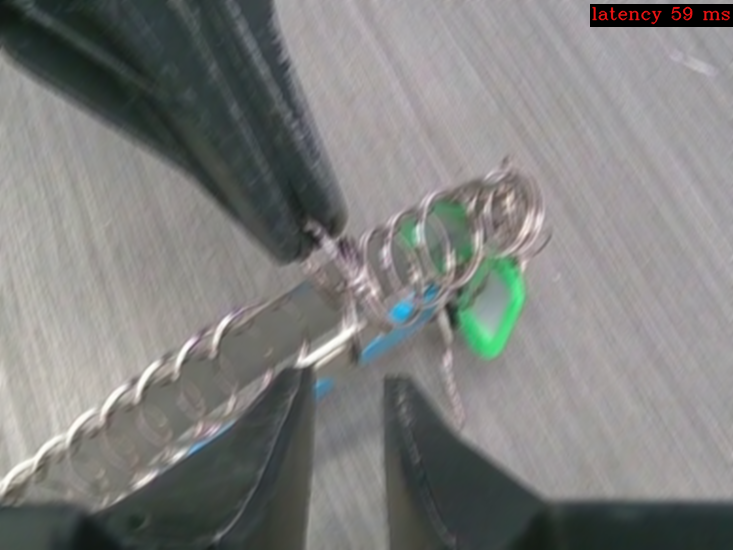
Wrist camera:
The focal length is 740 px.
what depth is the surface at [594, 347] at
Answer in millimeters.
The surface at [594, 347] appears at a camera distance of 300 mm.

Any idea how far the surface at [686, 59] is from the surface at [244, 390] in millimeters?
From the surface at [686, 59] to the surface at [244, 390] it is 304 mm.

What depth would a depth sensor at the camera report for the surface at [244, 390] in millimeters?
Along the camera's viewing axis, the surface at [244, 390] is 172 mm out.

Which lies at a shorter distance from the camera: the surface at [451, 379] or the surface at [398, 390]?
Of the surface at [451, 379] and the surface at [398, 390], the one in front from the camera's view is the surface at [398, 390].

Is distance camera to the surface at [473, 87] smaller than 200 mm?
nope

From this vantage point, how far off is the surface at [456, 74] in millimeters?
Seen from the camera, the surface at [456, 74] lies at a depth of 351 mm.

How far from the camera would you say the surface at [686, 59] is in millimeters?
Measured from the camera, the surface at [686, 59] is 370 mm away.

